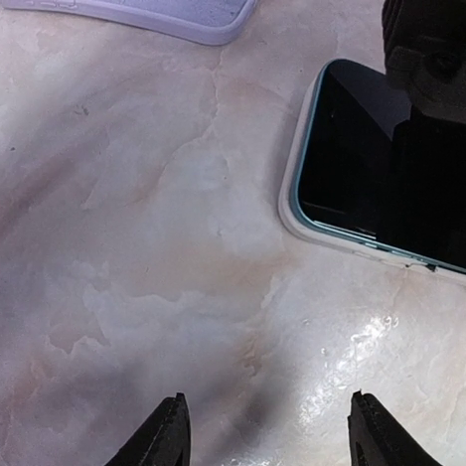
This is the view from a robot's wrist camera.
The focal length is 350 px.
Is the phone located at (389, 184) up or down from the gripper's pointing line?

up

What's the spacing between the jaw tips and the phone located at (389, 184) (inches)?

3.6

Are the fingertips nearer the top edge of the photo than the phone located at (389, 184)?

no

